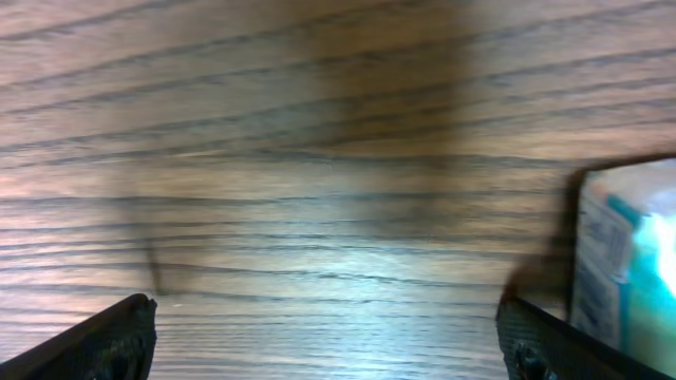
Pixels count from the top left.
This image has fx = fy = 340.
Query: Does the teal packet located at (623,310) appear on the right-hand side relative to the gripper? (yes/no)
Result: yes
